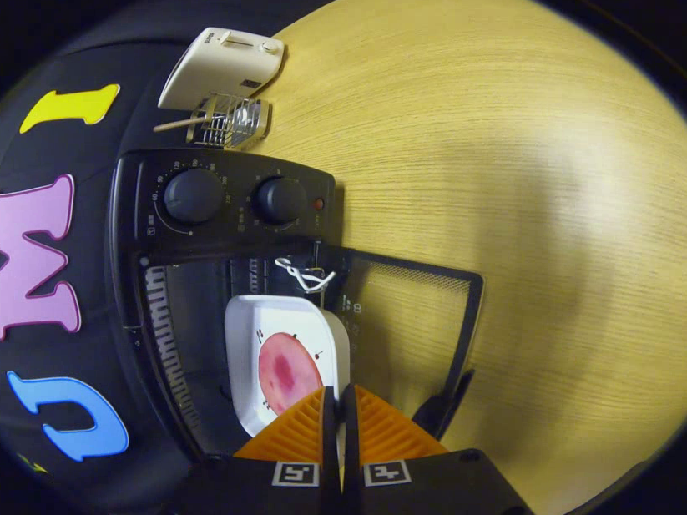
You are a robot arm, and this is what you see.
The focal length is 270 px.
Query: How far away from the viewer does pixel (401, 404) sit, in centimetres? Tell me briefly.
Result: The range from the camera to pixel (401, 404) is 17.9 cm.
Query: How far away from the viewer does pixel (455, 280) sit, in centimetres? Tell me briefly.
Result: The range from the camera to pixel (455, 280) is 16.9 cm.
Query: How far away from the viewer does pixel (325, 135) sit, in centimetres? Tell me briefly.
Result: The range from the camera to pixel (325, 135) is 24.9 cm.
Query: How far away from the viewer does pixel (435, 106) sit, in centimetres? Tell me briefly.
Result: The range from the camera to pixel (435, 106) is 17.9 cm.
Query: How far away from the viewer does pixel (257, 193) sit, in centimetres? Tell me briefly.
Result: The range from the camera to pixel (257, 193) is 17.4 cm.
